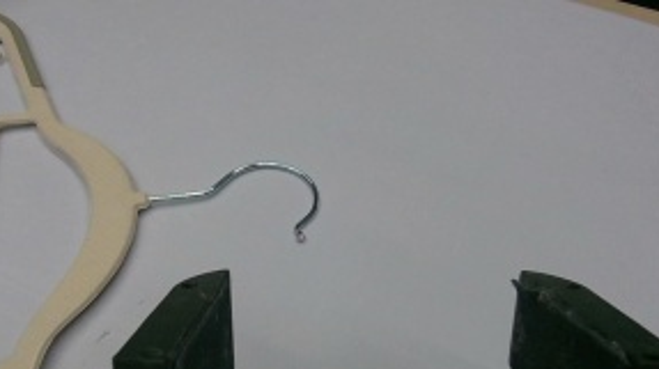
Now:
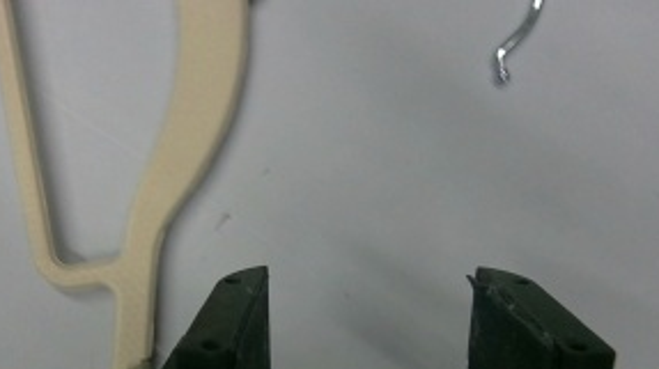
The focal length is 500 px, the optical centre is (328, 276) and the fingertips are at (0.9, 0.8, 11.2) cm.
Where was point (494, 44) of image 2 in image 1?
[295, 223]
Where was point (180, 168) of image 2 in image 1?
[74, 300]
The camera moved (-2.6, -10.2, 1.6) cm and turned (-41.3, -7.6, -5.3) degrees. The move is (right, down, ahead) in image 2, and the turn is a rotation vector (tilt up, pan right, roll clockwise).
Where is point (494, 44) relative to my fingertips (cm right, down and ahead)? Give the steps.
Same point in image 1: (295, 223)
Lens distortion: small
Without the rotation = (295, 223) rotated by (41.3, 7.6, 5.3) degrees = (396, -268)
Parallax in y = -268 − 44 = -312 px
Pixels from centre = -268 − 276 = -544 px
Depth = (focal length × move down − pixels from centre × move ahead) / parallax = (500 × (-10.2) − (-544) × 1.6) / (-312) = (-5100 − (-870.4)) / (-312) = -4229.6 / (-312) = 13.6 cm
Right of the camera = (x − centre x) × depth / focal length = (494 − 328) × 13.6 / 500 = 4.5 cm
Down from the camera = (y − centre y) × depth / focal length = (44 − 276) × 13.6 / 500 = -6.3 cm
Offset = (right, down, depth) − fingertips = (4.5, -6.3, 13.6) − (0.9, 0.8, 11.2) = (3.6, -7.1, 2.4) cm
Would the fingertips close on that exact spot? no
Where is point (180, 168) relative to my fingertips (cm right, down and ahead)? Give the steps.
Same point in image 1: (74, 300)
Lens distortion: small
Without the rotation = (74, 300) rotated by (41.3, 7.6, 5.3) degrees = (114, -139)
Parallax in y = -139 − 168 = -307 px
Pixels from centre = -139 − 276 = -415 px
Depth = (focal length × move down − pixels from centre × move ahead) / parallax = (500 × (-10.2) − (-415) × 1.6) / (-307) = (-5100 − (-664)) / (-307) = -4436 / (-307) = 14.4 cm
Right of the camera = (x − centre x) × depth / focal length = (180 − 328) × 14.4 / 500 = -4.3 cm
Down from the camera = (y − centre y) × depth / focal length = (168 − 276) × 14.4 / 500 = -3.1 cm
Offset = (right, down, depth) − fingertips = (-4.3, -3.1, 14.4) − (0.9, 0.8, 11.2) = (-5.2, -3.9, 3.2) cm
Would the fingertips close on that exact spot? no
